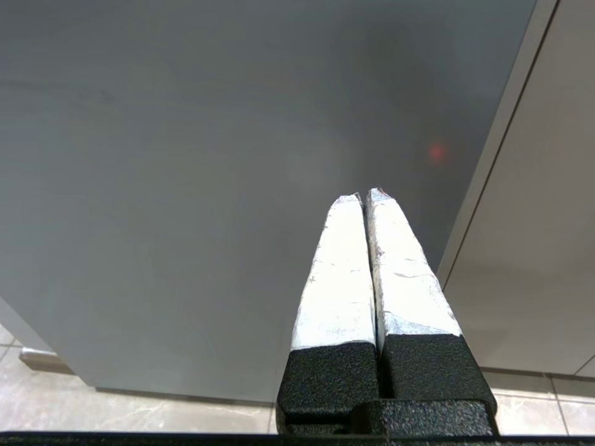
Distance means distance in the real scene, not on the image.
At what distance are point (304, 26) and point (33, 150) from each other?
1.040 ft

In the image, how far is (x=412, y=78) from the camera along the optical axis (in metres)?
0.368

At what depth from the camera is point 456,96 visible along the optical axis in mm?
374

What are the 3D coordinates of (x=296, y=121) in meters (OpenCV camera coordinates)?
(0.000, -0.101, 0.402)

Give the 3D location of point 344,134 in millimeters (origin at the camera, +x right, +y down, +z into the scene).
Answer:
(48, -89, 408)

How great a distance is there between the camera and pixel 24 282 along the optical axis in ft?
1.994

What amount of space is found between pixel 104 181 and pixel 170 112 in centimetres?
12.5

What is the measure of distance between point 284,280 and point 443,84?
319mm

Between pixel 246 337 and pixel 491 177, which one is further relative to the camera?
pixel 246 337

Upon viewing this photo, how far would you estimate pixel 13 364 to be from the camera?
101.3cm

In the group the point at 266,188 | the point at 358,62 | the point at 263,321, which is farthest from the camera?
the point at 263,321

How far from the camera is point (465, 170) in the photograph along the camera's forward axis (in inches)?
16.18

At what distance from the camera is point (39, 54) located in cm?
38.4

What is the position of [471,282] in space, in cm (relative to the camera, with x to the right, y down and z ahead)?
(28.4, 9.6, 63.7)

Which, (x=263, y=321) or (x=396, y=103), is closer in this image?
(x=396, y=103)

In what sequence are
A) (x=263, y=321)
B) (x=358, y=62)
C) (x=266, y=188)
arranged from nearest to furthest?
(x=358, y=62)
(x=266, y=188)
(x=263, y=321)

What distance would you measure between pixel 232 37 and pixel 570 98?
376 mm

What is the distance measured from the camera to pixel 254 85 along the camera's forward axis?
0.384 metres

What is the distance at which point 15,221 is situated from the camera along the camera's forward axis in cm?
52.4

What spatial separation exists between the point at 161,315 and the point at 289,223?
0.283 metres

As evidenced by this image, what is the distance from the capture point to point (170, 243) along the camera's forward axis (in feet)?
1.713

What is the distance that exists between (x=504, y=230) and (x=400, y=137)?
0.271 metres

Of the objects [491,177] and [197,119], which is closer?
[197,119]
